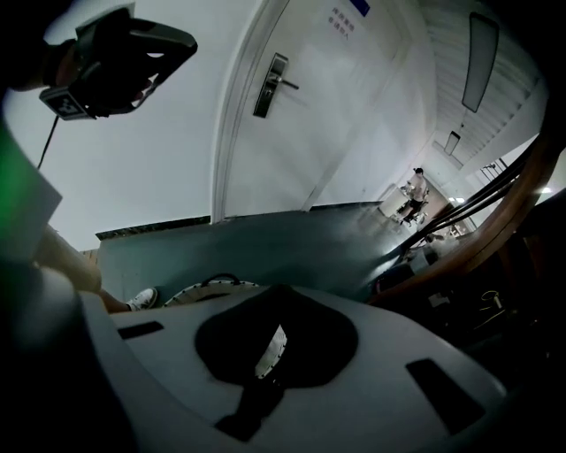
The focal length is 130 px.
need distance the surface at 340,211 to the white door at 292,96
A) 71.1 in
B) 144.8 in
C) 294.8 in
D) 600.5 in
A)
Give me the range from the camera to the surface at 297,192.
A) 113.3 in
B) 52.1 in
B)
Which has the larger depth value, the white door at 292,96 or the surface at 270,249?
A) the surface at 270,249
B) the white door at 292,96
A)
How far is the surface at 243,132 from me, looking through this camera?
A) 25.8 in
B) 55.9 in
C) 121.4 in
A)
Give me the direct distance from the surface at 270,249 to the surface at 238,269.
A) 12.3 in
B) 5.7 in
A)
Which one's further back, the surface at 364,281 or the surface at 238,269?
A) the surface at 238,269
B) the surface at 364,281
B)
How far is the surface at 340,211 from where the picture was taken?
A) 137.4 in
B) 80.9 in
B)
